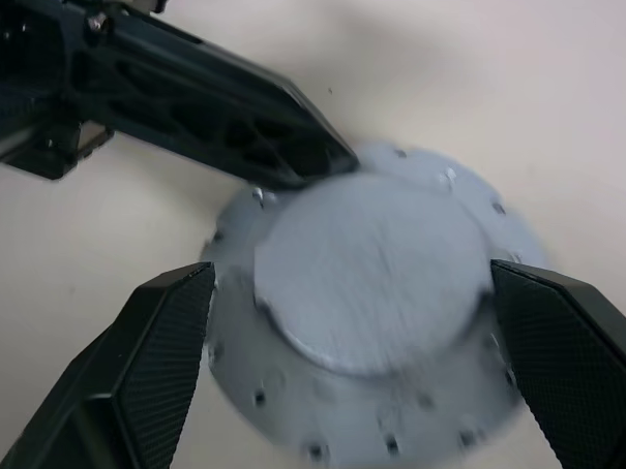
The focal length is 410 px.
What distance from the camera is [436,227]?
104mm

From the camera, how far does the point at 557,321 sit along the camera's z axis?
73 millimetres

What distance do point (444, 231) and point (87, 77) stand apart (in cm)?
9.3

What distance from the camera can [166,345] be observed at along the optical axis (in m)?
0.069

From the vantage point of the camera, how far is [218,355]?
0.095 m

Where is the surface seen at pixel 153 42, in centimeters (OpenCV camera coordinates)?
(-3.5, -4.2, 8.9)

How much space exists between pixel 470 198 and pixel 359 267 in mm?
41

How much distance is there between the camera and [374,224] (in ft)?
0.342

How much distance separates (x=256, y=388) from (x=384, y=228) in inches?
1.90

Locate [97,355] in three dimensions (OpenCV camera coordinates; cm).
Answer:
(-3.2, 1.8, 6.0)

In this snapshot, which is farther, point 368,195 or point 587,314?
point 368,195

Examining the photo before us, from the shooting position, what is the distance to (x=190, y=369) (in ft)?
0.272

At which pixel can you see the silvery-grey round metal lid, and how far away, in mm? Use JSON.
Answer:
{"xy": [375, 292], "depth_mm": 98}

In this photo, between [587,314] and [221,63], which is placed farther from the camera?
[221,63]

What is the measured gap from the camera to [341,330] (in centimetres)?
8.9

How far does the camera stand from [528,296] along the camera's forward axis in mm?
82
